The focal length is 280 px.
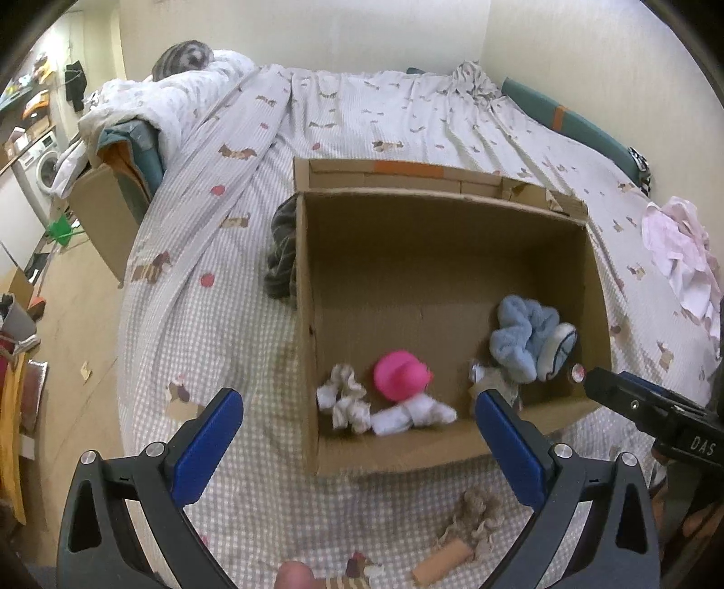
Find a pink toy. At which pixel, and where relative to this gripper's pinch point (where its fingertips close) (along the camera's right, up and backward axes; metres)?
(400, 373), offset (0.035, -0.020, -0.098)

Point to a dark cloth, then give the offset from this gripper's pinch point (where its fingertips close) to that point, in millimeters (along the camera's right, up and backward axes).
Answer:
(283,254), offset (-81, 93, -158)

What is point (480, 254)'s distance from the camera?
294 mm

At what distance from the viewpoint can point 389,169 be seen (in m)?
0.337

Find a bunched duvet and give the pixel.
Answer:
(149,108)

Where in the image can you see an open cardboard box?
[312, 317]

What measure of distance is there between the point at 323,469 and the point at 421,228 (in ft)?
0.663

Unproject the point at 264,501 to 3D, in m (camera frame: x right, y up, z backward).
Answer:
(-0.079, -0.162, -0.183)

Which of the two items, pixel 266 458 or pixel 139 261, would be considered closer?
pixel 266 458

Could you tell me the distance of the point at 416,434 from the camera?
0.723 ft

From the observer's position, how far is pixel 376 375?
240 mm

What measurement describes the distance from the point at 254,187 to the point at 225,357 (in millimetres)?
317

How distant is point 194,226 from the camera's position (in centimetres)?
34.8

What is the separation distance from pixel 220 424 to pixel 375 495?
16.9 cm

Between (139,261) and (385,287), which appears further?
(139,261)

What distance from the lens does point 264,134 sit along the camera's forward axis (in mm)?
509

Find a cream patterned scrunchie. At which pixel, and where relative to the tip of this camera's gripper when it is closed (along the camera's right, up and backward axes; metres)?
[346, 401], offset (-0.010, -0.041, -0.088)

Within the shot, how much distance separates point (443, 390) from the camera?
0.833 ft

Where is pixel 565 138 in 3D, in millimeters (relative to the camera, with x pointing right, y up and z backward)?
(882, 722, -774)

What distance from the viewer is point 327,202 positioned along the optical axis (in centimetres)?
18.6

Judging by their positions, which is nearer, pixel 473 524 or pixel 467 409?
pixel 473 524

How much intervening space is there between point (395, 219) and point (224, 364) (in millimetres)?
213

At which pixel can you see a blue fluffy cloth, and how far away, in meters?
(520,337), 0.245 meters
